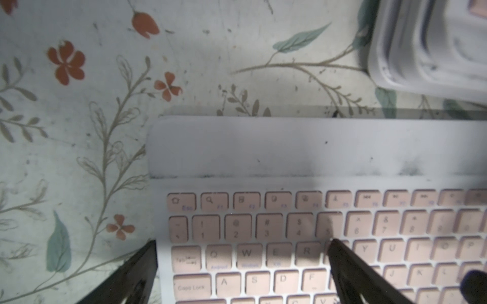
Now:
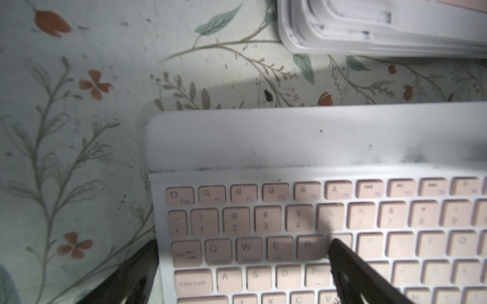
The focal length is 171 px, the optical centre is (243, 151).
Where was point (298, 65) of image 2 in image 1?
[379, 100]
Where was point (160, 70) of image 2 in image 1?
[229, 82]
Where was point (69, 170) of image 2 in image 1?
[129, 160]
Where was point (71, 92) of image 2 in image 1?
[146, 89]
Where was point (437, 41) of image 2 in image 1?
out of view
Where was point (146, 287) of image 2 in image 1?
on the gripper
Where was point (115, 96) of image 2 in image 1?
[183, 100]
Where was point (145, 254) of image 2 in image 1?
on the gripper
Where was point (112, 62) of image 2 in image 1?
[187, 68]
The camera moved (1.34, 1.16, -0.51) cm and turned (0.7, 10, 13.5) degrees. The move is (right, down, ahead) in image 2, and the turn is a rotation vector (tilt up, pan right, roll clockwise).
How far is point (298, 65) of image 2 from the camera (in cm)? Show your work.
Same point in image 1: (379, 100)
Lens distortion: small, but non-square pixels can throw off triangulation
Depth ≈ 10.5 cm
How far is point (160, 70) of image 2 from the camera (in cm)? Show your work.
Same point in image 1: (229, 82)
Lens distortion: small
Without the rotation = (229, 82) rotated by (-0.7, -10, -13.5) degrees = (182, 91)
Disparity in x = 182 - 160 = 22 px
Pixels from centre = 182 - 243 = -61 px
Depth = (focal length * move right - pixels from centre * move ahead) / disparity = (171 * 1.34 - (-61) * (-0.51)) / 22 = (229.14 - 31.11) / 22 = 198.03 / 22 = 9.0 cm
